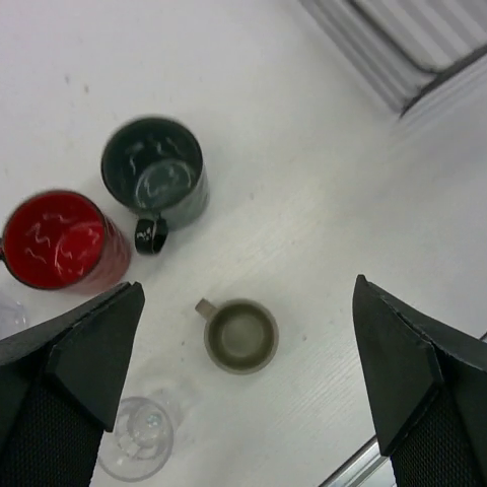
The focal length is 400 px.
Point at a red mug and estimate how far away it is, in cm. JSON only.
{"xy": [59, 242], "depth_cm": 39.4}
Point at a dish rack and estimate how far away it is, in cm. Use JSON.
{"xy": [408, 46], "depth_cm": 34.8}
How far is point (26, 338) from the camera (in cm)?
9.5
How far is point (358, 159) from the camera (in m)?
0.444
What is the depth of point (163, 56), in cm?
46.4
